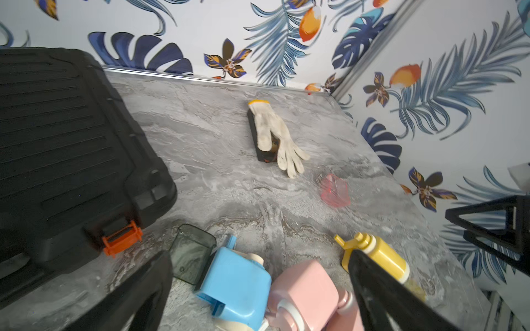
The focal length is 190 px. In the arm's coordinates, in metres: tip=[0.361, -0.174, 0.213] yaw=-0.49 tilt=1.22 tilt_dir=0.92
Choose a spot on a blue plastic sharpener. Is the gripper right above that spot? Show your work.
Blue plastic sharpener: pixel (235, 287)
Spot straight below the gripper: (204, 296)
Gap right in the picture ~ 0.032 m
Gap up in the picture ~ 0.009 m
Picture right, in the arm's axes = (cos(yaw), sin(yaw)) = (cos(-0.49), sin(-0.49)) = (0.882, -0.471)
Picture up, in the arm's axes = (-sin(yaw), cos(yaw)) = (0.471, 0.882)
Move = gap right * picture right + gap up * picture up = 0.032 * (0.882, -0.471) + 0.009 * (0.471, 0.882) = (0.032, -0.007) m
Goal = tip + move = (0.361, -0.174) + (0.032, -0.007) = (0.393, -0.181) m
Length of the move = sqrt(0.032**2 + (-0.007)**2) = 0.033 m
Lined up (within 0.02 m)? 0.033 >= 0.02, so no
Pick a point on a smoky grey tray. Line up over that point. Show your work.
Smoky grey tray: pixel (191, 257)
Spot straight below the gripper: (204, 296)
Gap right in the picture ~ -0.016 m
Gap up in the picture ~ 0.045 m
Picture right, in the arm's axes = (cos(yaw), sin(yaw)) = (cos(-0.49), sin(-0.49)) = (0.882, -0.471)
Picture up, in the arm's axes = (-sin(yaw), cos(yaw)) = (0.471, 0.882)
Move = gap right * picture right + gap up * picture up = -0.016 * (0.882, -0.471) + 0.045 * (0.471, 0.882) = (0.007, 0.047) m
Goal = tip + move = (0.361, -0.174) + (0.007, 0.047) = (0.368, -0.127) m
Length of the move = sqrt(0.007**2 + 0.047**2) = 0.048 m
Lined up already (within 0.02 m)? 0.048 >= 0.02, so no
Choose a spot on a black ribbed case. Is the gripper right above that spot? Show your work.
Black ribbed case: pixel (72, 143)
Spot straight below the gripper: (204, 296)
Gap right in the picture ~ -0.172 m
Gap up in the picture ~ 0.118 m
Picture right, in the arm's axes = (cos(yaw), sin(yaw)) = (cos(-0.49), sin(-0.49)) = (0.882, -0.471)
Picture up, in the arm's axes = (-sin(yaw), cos(yaw)) = (0.471, 0.882)
Move = gap right * picture right + gap up * picture up = -0.172 * (0.882, -0.471) + 0.118 * (0.471, 0.882) = (-0.096, 0.185) m
Goal = tip + move = (0.361, -0.174) + (-0.096, 0.185) = (0.265, 0.011) m
Length of the move = sqrt((-0.096)**2 + 0.185**2) = 0.208 m
Lined up (within 0.02 m)? 0.208 >= 0.02, so no
